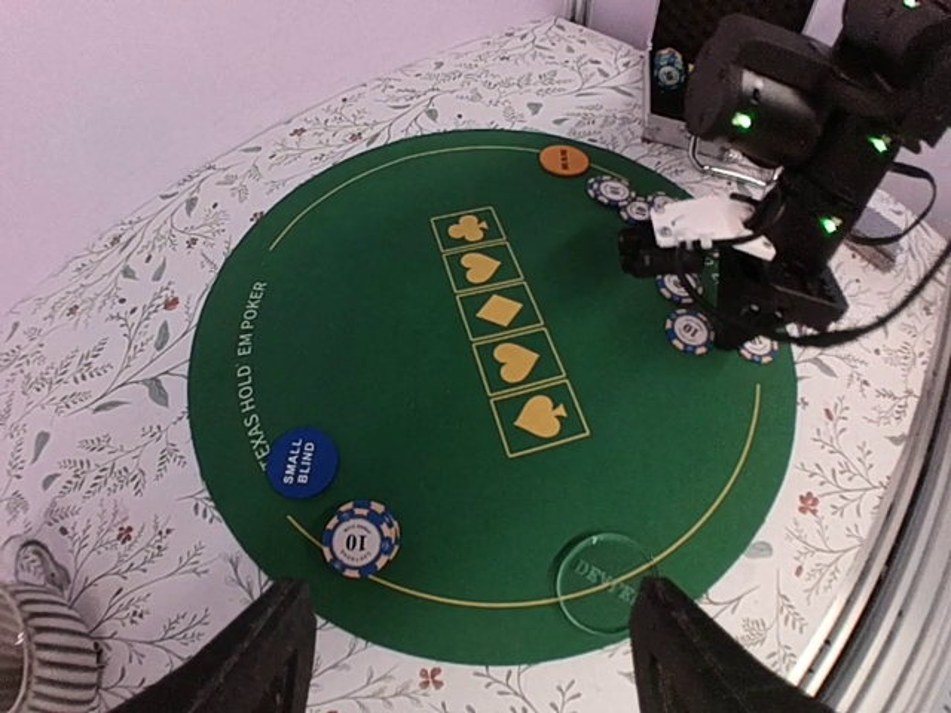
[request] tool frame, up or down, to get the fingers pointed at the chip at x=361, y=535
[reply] down
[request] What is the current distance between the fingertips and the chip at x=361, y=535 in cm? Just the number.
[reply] 19.0
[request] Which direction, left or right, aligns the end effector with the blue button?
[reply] left
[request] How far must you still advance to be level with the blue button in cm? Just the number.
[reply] 18.7
